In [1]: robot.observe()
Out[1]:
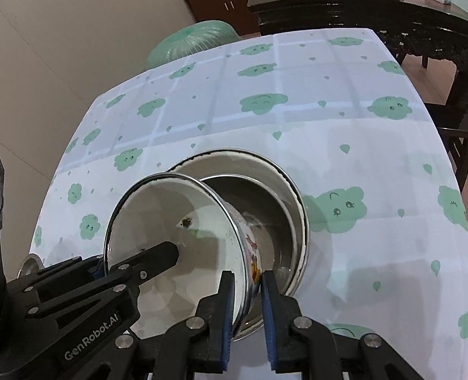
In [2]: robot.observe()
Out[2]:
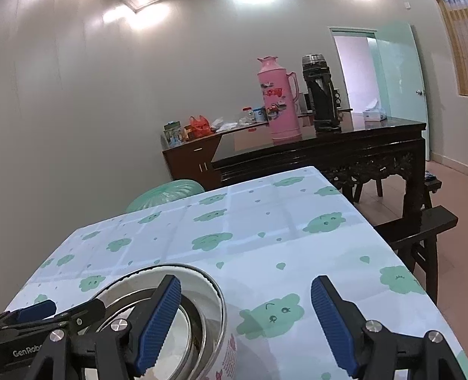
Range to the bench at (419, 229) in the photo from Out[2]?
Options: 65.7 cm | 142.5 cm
65.7 cm
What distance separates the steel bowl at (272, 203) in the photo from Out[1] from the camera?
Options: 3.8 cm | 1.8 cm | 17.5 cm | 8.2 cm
17.5 cm
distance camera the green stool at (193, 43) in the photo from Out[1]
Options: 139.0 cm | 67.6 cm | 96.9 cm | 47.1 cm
96.9 cm
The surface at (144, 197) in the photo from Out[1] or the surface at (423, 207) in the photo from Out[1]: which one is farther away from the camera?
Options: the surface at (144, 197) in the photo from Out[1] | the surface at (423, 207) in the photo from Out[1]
the surface at (423, 207) in the photo from Out[1]
